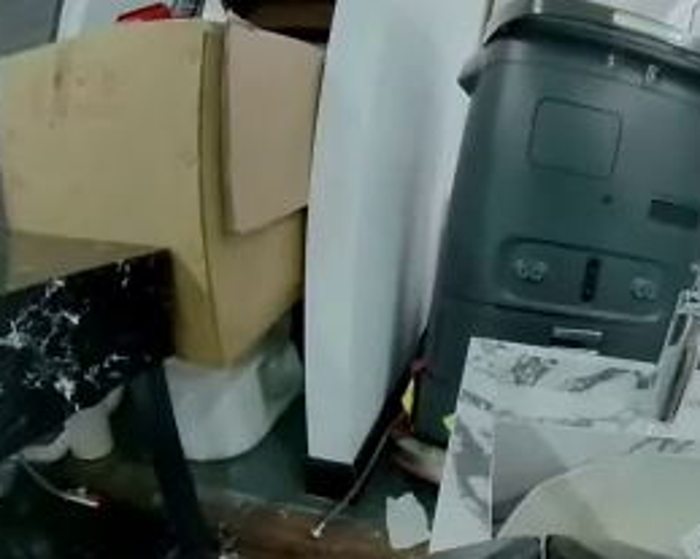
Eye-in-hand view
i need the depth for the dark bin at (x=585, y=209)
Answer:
26.3 inches
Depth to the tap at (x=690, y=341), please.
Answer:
12.2 inches
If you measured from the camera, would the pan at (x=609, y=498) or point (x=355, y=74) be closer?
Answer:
the pan at (x=609, y=498)
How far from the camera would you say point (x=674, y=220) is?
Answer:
24.3 inches
